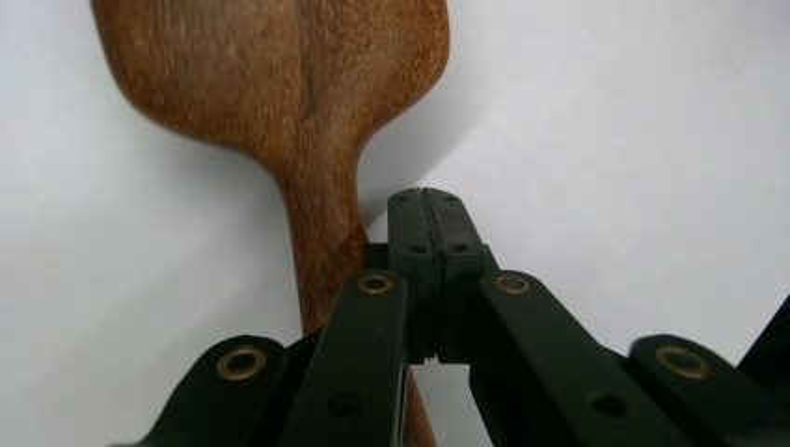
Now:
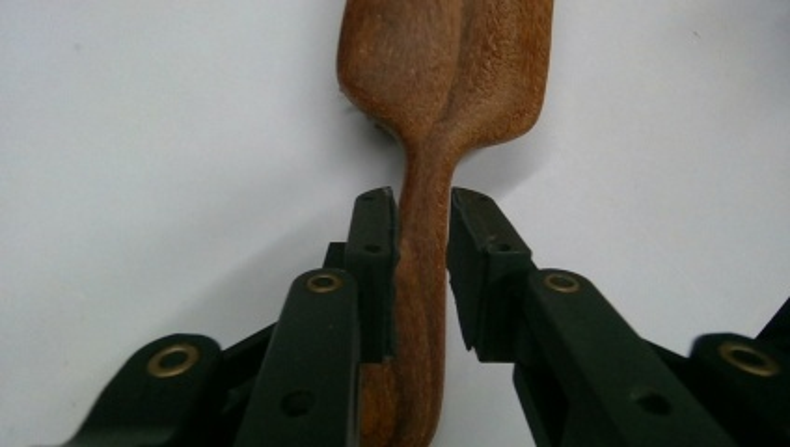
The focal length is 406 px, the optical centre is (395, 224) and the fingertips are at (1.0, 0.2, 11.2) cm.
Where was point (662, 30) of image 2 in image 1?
out of view
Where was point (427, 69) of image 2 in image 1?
[253, 39]
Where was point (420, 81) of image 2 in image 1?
[249, 63]
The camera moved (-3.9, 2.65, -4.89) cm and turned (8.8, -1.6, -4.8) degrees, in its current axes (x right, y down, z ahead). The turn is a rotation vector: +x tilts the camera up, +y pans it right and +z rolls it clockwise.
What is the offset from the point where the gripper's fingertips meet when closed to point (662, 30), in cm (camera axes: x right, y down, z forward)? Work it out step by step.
In image 1: out of view, so can't triangulate
Depth by eye ≈ 22.1 cm
Right of the camera ≈ 14.7 cm
Down from the camera ≈ -10.7 cm
From the fingertips = (right, down, depth) - fingertips = (14.7, -10.7, 22.1) - (1.0, 0.2, 11.2) = (13.7, -10.9, 10.9) cm
Between the fingers? no
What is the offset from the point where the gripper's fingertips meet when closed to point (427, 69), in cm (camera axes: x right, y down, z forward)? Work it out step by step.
In image 1: (253, 39)
Lens distortion: small
With the camera's turn undone = (253, 39) rotated by (-8.8, 1.6, 4.8) degrees = (286, 101)
Disparity in x = 286 - 427 = -141 px
Pixels from centre = 286 - 395 = -109 px
Depth = (focal length * move right - pixels from centre * move ahead) / disparity = (406 * (-3.9) - (-109) * (-4.89)) / (-141) = (-1583.4 - 533.01) / (-141) = -2116.41 / (-141) = 15.0 cm
Right of the camera = (x - centre x) * depth / focal length = (427 - 395) * 15.0 / 406 = 1.2 cm
Down from the camera = (y - centre y) * depth / focal length = (69 - 224) * 15.0 / 406 = -5.7 cm
From the fingertips = (right, down, depth) - fingertips = (1.2, -5.7, 15.0) - (1.0, 0.2, 11.2) = (0.2, -5.9, 3.8) cm
Between the fingers? no
